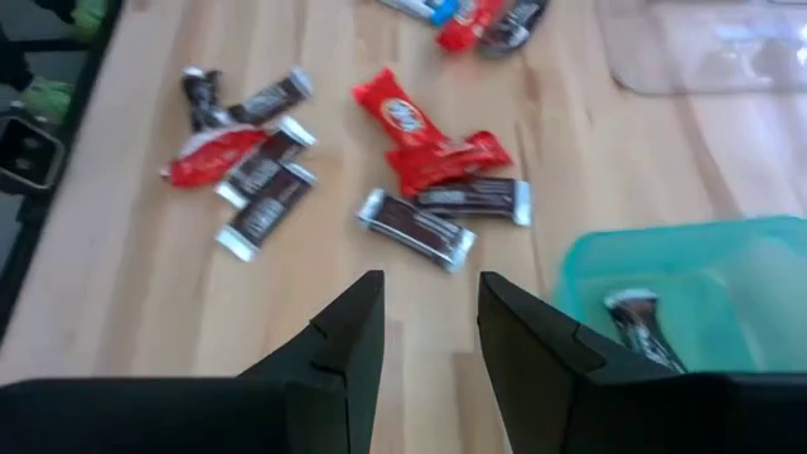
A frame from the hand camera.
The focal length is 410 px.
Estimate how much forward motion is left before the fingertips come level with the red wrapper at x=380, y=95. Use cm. 23.0
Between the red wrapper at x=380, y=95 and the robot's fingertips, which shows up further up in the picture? The red wrapper at x=380, y=95
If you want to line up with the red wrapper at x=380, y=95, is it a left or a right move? left
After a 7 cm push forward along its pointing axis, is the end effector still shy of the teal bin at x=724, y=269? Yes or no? Yes
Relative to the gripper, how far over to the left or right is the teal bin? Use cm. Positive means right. +18.7
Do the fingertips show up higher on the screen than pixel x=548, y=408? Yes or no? Yes
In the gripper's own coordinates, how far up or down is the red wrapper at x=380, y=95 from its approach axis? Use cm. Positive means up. +3.9
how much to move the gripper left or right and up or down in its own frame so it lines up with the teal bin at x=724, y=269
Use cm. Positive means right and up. [+18.7, -5.7]
